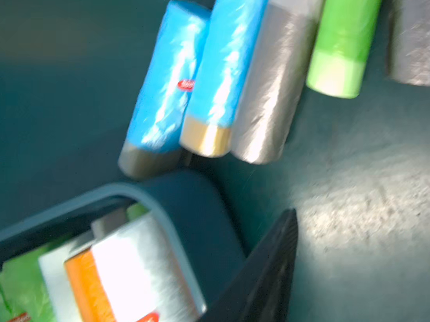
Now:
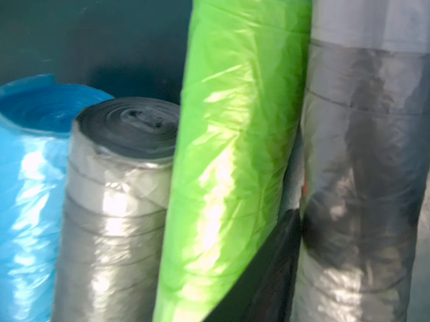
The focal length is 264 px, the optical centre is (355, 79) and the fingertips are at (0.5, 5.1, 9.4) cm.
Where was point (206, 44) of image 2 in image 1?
out of view
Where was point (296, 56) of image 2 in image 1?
out of view
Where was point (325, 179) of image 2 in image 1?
out of view
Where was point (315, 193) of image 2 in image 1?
out of view
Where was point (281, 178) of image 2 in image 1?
out of view
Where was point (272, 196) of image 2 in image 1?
out of view
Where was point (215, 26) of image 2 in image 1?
out of view
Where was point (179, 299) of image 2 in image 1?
[333, 51]
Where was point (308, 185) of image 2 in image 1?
out of view
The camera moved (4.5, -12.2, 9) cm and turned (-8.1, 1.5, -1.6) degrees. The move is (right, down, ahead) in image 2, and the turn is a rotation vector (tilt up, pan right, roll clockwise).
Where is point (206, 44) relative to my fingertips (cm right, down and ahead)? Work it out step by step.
In image 1: out of view, so can't triangulate
Depth ≈ 8.2 cm
Right of the camera = (x - centre x) × depth / focal length = (206 - 355) × 8.2 / 264 = -4.6 cm
Down from the camera = (y - centre y) × depth / focal length = (44 - 79) × 8.2 / 264 = -1.1 cm
Offset = (right, down, depth) - fingertips = (-4.6, -1.1, 8.2) - (0.5, 5.1, 9.4) = (-5.1, -6.2, -1.2) cm
Would closing now pinch that exact spot? no
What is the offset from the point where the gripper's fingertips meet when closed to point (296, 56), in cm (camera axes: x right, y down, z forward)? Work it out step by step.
In image 1: out of view, so can't triangulate
Depth ≈ 8.7 cm
Right of the camera = (x - centre x) × depth / focal length = (296 - 355) × 8.7 / 264 = -1.9 cm
Down from the camera = (y - centre y) × depth / focal length = (56 - 79) × 8.7 / 264 = -0.8 cm
Offset = (right, down, depth) - fingertips = (-1.9, -0.8, 8.7) - (0.5, 5.1, 9.4) = (-2.4, -5.9, -0.7) cm
Would closing now pinch that exact spot? no
